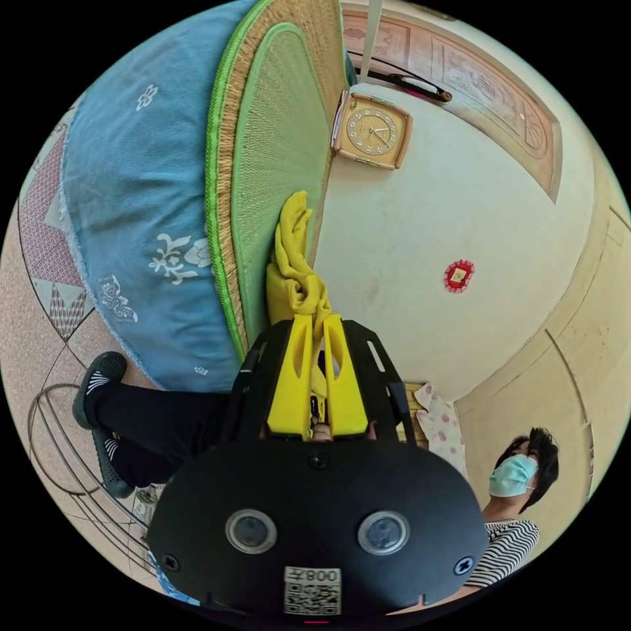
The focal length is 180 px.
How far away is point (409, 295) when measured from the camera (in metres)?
1.323

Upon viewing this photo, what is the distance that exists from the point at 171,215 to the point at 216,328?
0.150 meters

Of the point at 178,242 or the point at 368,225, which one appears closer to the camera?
the point at 178,242

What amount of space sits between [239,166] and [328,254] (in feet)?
3.706

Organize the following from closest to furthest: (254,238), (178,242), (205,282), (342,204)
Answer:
(178,242) → (205,282) → (254,238) → (342,204)

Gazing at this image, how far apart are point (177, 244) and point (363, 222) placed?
1124 millimetres

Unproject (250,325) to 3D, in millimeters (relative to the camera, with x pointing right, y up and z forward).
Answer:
(-109, -7, 278)

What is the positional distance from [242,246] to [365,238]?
3.508 feet

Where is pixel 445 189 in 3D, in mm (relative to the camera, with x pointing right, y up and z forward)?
(758, 784, 775)

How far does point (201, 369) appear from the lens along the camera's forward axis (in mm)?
282

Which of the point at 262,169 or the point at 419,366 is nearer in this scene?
the point at 262,169

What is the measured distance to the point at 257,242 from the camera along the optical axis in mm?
254

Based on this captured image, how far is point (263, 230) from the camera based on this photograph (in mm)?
265

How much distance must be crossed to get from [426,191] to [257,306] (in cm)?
116.7

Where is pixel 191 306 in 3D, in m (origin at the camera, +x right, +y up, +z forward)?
(-0.154, 0.017, 0.192)

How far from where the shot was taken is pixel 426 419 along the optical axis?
1.776m

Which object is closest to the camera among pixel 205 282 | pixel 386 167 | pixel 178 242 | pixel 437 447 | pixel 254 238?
pixel 178 242

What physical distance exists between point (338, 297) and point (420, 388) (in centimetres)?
167.5

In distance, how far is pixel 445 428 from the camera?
65.69 inches

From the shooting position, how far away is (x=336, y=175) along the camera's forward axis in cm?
87.0

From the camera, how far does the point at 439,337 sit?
5.129 feet

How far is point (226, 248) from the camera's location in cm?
17.5

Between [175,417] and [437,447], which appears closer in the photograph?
[175,417]
